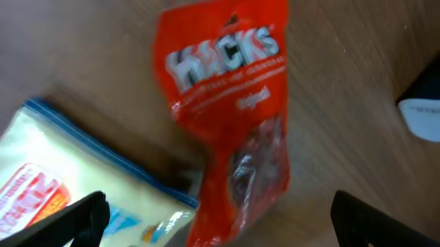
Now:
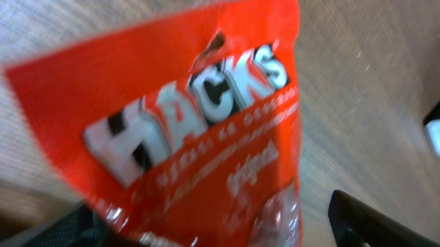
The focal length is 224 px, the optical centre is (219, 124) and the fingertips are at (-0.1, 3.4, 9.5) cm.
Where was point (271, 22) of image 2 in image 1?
[269, 12]
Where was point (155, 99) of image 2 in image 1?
[197, 48]
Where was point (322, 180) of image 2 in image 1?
[309, 141]
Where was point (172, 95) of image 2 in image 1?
[206, 48]
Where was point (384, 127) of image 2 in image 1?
[361, 102]
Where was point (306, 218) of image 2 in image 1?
[295, 176]
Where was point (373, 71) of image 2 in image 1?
[349, 54]
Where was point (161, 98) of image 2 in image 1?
[200, 48]
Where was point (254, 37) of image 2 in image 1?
[256, 20]
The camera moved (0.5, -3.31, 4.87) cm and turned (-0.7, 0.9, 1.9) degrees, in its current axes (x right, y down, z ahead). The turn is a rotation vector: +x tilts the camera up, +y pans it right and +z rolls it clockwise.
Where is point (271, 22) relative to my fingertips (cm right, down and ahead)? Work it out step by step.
In image 1: (269, 12)
Lens distortion: small
Corrected for the turn = (269, 12) rotated by (0.7, -0.9, -1.9) degrees = (262, 7)
Disparity in y = 7 - 22 = -15 px
Pixels from centre = 7 - 124 = -117 px
Depth = (focal length × move down - pixels from centre × move ahead) / disparity = (224 × (-3.31) - (-117) × 4.87) / (-15) = (-741.44 - (-569.79)) / (-15) = -171.65 / (-15) = 11.4 cm
Right of the camera = (x - centre x) × depth / focal length = (271 - 219) × 11.4 / 224 = 2.6 cm
Down from the camera = (y - centre y) × depth / focal length = (22 - 124) × 11.4 / 224 = -5.2 cm
From the fingertips = (right, down, depth) - fingertips = (2.6, -5.2, 11.4) - (-0.1, 3.4, 9.5) = (2.7, -8.6, 1.9) cm
Between the fingers? no
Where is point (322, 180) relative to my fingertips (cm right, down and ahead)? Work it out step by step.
In image 1: (309, 141)
Lens distortion: small
Corrected for the turn = (309, 141) rotated by (0.7, -0.9, -1.9) degrees = (305, 135)
Disparity in y = 135 - 180 = -45 px
Pixels from centre = 135 - 124 = 11 px
Depth = (focal length × move down - pixels from centre × move ahead) / disparity = (224 × (-3.31) - 11 × 4.87) / (-45) = (-741.44 - 53.57) / (-45) = -795.01 / (-45) = 17.7 cm
Right of the camera ≈ 8.3 cm
Down from the camera ≈ 4.5 cm
From the fingertips = (right, down, depth) - fingertips = (8.3, 4.5, 17.7) - (-0.1, 3.4, 9.5) = (8.4, 1.1, 8.2) cm
Between the fingers? no
